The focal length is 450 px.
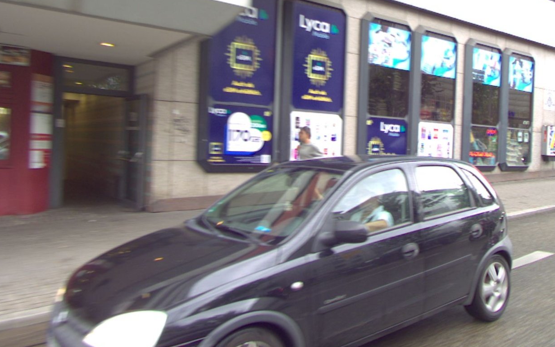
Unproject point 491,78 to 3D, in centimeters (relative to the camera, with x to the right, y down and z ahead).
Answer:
(663, -282, 1316)

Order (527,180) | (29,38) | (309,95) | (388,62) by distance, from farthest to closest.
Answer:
(527,180), (388,62), (309,95), (29,38)

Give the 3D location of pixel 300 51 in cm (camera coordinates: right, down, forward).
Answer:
(52, -262, 985)

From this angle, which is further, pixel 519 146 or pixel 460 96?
pixel 519 146

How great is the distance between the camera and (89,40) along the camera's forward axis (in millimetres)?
7392

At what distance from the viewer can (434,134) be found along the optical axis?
1212 cm

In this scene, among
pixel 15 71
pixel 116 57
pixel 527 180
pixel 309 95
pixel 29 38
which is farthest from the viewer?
pixel 527 180

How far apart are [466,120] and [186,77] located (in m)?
8.39

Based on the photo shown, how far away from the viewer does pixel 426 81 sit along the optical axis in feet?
43.5

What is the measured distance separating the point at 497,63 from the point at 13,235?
1305 centimetres

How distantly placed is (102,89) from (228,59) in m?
2.64

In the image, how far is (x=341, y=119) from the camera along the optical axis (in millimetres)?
10524

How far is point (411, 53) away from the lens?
37.6 feet

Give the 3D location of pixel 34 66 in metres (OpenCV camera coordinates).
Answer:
(-4.26, -1.83, 8.28)

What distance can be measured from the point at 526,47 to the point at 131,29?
43.2ft

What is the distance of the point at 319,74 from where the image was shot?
33.2 feet

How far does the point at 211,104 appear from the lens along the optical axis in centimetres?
896

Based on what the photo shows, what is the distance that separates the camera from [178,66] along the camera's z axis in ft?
28.7

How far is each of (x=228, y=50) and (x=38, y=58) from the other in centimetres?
337

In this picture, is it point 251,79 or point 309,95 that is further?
point 309,95

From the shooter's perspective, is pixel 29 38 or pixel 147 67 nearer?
pixel 29 38

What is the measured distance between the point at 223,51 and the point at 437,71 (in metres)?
6.31

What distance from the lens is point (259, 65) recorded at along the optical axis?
941 cm
